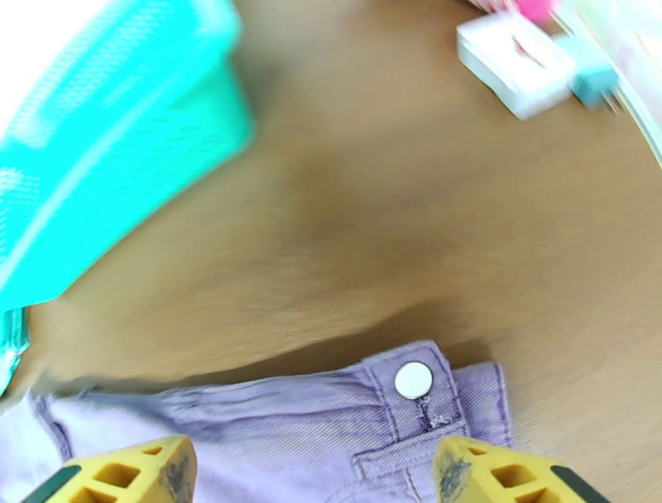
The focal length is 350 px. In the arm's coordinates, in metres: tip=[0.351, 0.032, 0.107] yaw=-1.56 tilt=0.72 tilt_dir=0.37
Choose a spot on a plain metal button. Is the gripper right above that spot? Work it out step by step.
Plain metal button: at (414, 374)
Spot straight below the gripper: (376, 404)
Error right in the image ≈ 0.019 m
Error up in the image ≈ 0.016 m
Image right, in the arm's axes = (cos(yaw), sin(yaw)) = (cos(-1.56), sin(-1.56)) = (0.011, -1.000)
Image up, in the arm's axes = (-sin(yaw), cos(yaw)) = (1.000, 0.011)
Move = error right × image right + error up × image up = 0.019 × (0.011, -1.000) + 0.016 × (1.000, 0.011) = (0.016, -0.019) m
Goal = tip + move = (0.351, 0.032) + (0.016, -0.019) = (0.367, 0.013) m
Distance to move = √(0.016² + (-0.019)²) = 0.025 m
Lined up (within 0.02 m)? 0.025 ≥ 0.02, so no
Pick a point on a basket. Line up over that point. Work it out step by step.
Basket: at (139, 108)
Spot straight below the gripper: (376, 404)
Error right in the image ≈ -0.087 m
Error up in the image ≈ 0.132 m
Image right, in the arm's axes = (cos(yaw), sin(yaw)) = (cos(-1.56), sin(-1.56)) = (0.011, -1.000)
Image up, in the arm's axes = (-sin(yaw), cos(yaw)) = (1.000, 0.011)
Move = error right × image right + error up × image up = -0.087 × (0.011, -1.000) + 0.132 × (1.000, 0.011) = (0.131, 0.088) m
Goal = tip + move = (0.351, 0.032) + (0.131, 0.088) = (0.482, 0.120) m
Distance to move = √(0.131² + 0.088²) = 0.158 m
Lined up already (within 0.02 m)? 0.158 ≥ 0.02, so no
